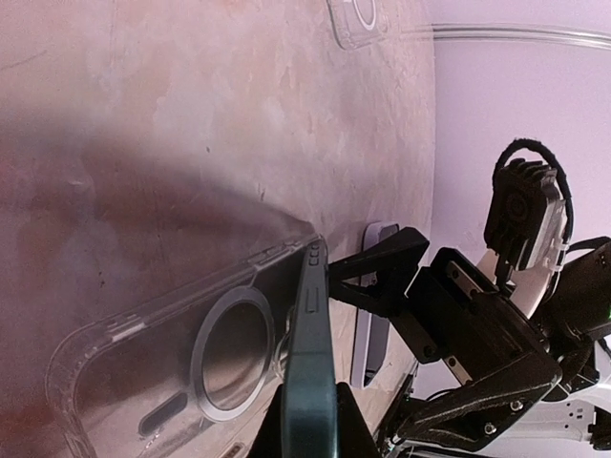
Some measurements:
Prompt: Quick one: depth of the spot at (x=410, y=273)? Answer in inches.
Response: 8.8 in.

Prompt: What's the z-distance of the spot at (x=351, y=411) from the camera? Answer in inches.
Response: 2.9 in.

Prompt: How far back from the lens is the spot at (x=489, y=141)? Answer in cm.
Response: 62.8 cm.

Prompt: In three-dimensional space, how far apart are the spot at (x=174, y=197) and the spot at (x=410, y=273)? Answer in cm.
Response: 17.1 cm.

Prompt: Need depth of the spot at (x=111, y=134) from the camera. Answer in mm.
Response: 79 mm.

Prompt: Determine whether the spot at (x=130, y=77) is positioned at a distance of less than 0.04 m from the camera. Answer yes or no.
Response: No.

